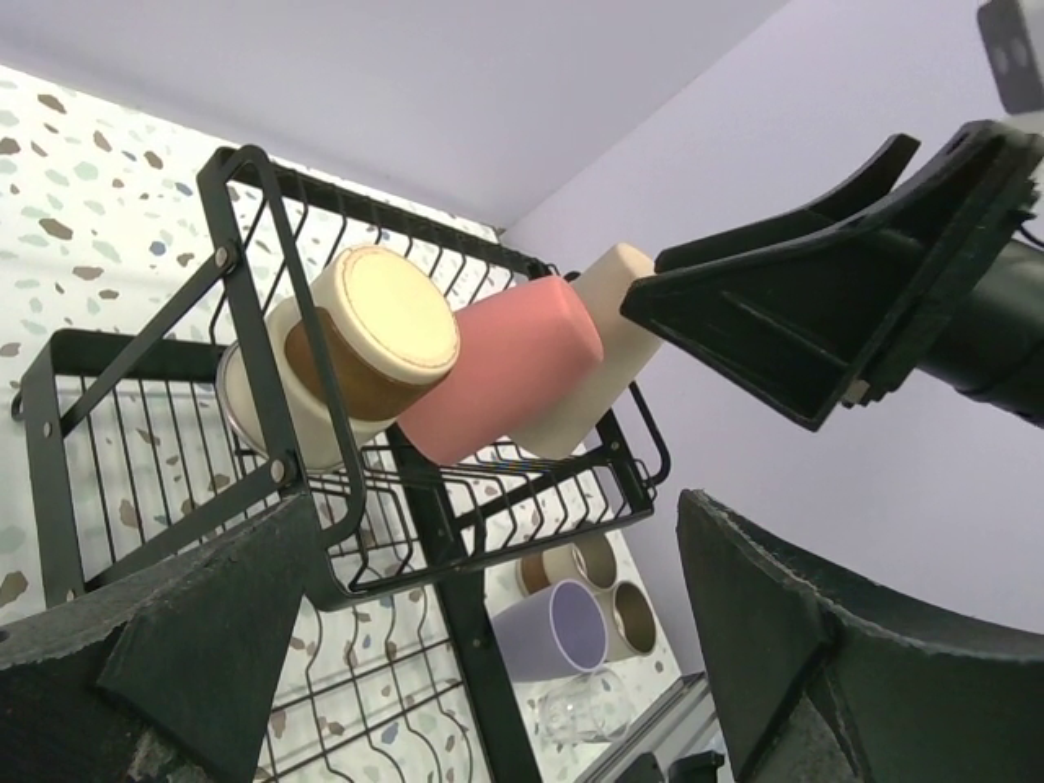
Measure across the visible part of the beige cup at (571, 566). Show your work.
Actual span ≈ 10.7 cm
Endpoints: (517, 578), (615, 558)
Span in the image = √((615 − 517)² + (578 − 558)²) = 100 px
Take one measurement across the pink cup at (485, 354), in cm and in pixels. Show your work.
Actual span ≈ 6.9 cm
Endpoints: (460, 310), (524, 422)
Span in the image = √((524 − 460)² + (422 − 310)²) = 129 px
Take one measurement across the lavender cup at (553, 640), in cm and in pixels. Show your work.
Actual span ≈ 7.1 cm
Endpoints: (538, 592), (565, 676)
Span in the image = √((565 − 538)² + (676 − 592)²) = 88 px
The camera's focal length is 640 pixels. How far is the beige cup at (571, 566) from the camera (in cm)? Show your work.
Depth = focal length × actual span / span in the image = 640 × 10.7 / 100 = 68.5 cm
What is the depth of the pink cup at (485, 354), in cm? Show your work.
Depth = focal length × actual span / span in the image = 640 × 6.9 / 129 = 34.2 cm
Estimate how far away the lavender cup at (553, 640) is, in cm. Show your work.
Depth = focal length × actual span / span in the image = 640 × 7.1 / 88 = 51.6 cm
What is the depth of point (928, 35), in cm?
71.0
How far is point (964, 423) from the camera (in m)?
0.689
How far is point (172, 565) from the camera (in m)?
0.099
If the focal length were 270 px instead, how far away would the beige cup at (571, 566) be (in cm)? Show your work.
Depth = focal length × actual span / span in the image = 270 × 10.7 / 100 = 28.9 cm
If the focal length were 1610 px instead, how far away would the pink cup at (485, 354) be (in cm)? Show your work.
Depth = focal length × actual span / span in the image = 1610 × 6.9 / 129 = 86.1 cm
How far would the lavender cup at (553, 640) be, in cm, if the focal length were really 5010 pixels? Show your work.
Depth = focal length × actual span / span in the image = 5010 × 7.1 / 88 = 404.2 cm
